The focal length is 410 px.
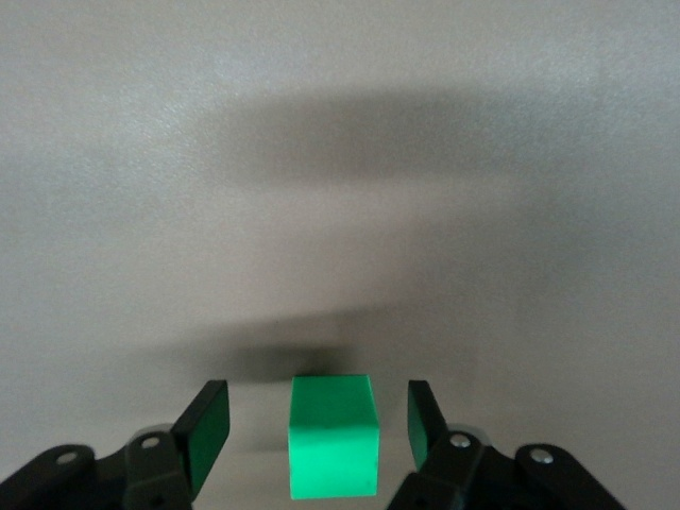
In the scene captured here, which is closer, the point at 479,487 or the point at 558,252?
the point at 479,487

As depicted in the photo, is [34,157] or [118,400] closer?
[34,157]

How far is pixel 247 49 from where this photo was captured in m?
0.145

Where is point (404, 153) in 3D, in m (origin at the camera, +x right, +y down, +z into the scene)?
(0.023, -0.041, 0.157)

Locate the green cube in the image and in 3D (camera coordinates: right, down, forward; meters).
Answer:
(335, 436), at (-0.003, 0.064, 0.148)

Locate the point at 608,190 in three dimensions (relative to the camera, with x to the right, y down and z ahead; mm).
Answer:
(107, -28, 165)

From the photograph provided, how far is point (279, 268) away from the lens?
16.8 centimetres

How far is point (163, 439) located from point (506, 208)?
14.5 cm

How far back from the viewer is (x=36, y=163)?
15.2 cm

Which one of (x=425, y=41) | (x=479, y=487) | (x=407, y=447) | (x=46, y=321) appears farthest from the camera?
(x=407, y=447)

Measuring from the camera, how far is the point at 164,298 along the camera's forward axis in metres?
0.170

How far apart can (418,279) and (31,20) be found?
16.7 cm

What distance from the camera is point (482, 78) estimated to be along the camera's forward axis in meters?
0.151

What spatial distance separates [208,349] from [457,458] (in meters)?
0.114

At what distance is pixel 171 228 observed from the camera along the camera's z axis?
0.162m

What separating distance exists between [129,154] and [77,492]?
0.111 metres

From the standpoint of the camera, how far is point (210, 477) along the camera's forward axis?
0.643 ft

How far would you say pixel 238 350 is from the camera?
0.178 m
